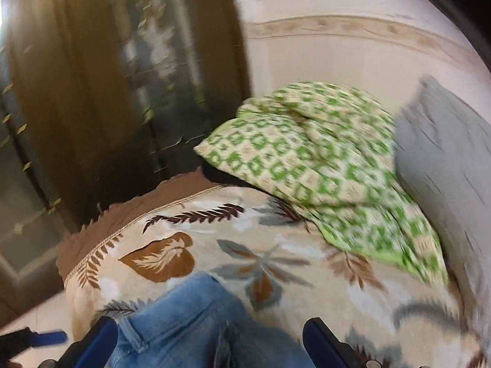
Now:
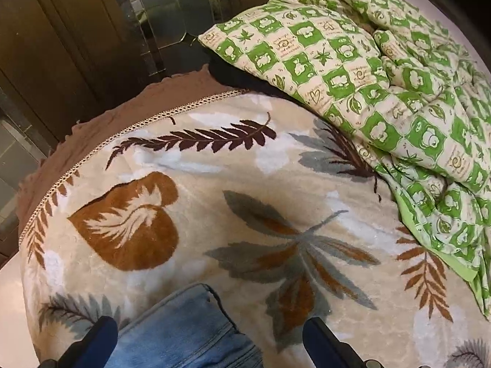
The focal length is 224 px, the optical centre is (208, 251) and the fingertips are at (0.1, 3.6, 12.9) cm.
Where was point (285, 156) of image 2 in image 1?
[250, 221]
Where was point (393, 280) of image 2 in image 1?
[323, 271]
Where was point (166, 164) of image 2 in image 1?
[182, 229]
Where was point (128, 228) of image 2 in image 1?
[165, 260]
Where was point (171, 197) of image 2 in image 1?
[189, 243]
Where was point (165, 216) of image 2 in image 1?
[187, 251]
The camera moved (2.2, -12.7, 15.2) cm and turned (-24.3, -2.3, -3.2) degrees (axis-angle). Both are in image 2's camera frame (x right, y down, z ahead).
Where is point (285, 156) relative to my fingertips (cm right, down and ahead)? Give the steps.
Match in image 1: (250, 221)
Lens distortion: too large to triangulate
Depth: about 23.3 cm
Right of the camera: about 9.1 cm
Down from the camera: about -11.1 cm
Offset = (right, down, depth) - fingertips = (9.1, -11.1, 23.3) - (0.1, 3.6, 12.9) = (9.0, -14.7, 10.4) cm
Is that point where the fingertips would close? no
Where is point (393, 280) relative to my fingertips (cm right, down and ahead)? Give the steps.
Match in image 1: (323, 271)
Lens distortion: significant, but it mostly cancels in the depth
Without the rotation = (323, 271) rotated by (24.3, 2.3, 3.2) degrees = (342, 180)
Shift in y = 180 - 280 = -100 px
Pixels from centre = 180 - 251 = -71 px
Depth = (focal length * move down - pixels from centre * move ahead) / shift = (224 * (-12.7) - (-71) * 15.2) / (-100) = (-2844.8 - (-1079.2)) / (-100) = -1765.6 / (-100) = 17.7 cm
Right of the camera: about 19.8 cm
Down from the camera: about 3.1 cm
Offset = (right, down, depth) - fingertips = (19.8, 3.1, 17.7) - (0.1, 3.6, 12.9) = (19.7, -0.5, 4.8) cm
Is that point where the fingertips would close? no
